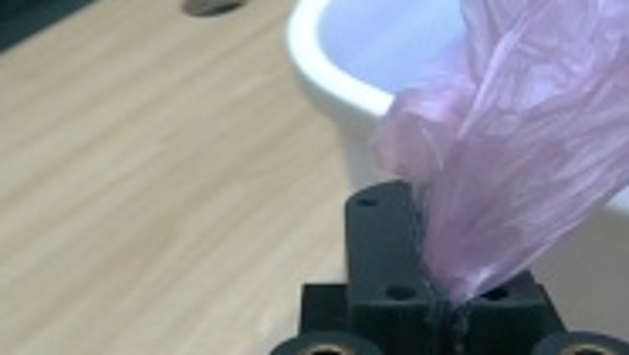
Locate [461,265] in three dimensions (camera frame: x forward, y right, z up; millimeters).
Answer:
(89, 18, -11)

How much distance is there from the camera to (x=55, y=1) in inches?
85.27

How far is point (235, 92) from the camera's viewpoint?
429 mm

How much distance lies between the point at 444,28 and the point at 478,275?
0.12m

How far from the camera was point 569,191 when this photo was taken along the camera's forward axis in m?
0.09

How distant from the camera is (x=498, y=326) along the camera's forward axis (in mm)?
80

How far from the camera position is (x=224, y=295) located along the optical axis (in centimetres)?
31.1

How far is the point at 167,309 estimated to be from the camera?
0.31 m

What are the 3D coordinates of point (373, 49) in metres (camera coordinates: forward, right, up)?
(0.176, 0.014, 0.030)

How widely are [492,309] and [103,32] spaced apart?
0.48 m

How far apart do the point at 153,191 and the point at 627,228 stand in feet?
1.02

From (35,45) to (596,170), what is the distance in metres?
0.49

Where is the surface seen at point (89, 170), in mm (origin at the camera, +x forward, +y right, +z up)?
(396, -118, 3)

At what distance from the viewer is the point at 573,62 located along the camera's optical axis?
96 mm

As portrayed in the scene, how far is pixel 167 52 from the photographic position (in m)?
0.48

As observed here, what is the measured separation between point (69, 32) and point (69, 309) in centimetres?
26.3

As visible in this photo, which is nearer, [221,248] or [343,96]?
[343,96]

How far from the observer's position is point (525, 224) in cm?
8.8

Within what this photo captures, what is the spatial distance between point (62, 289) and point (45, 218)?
0.06 meters
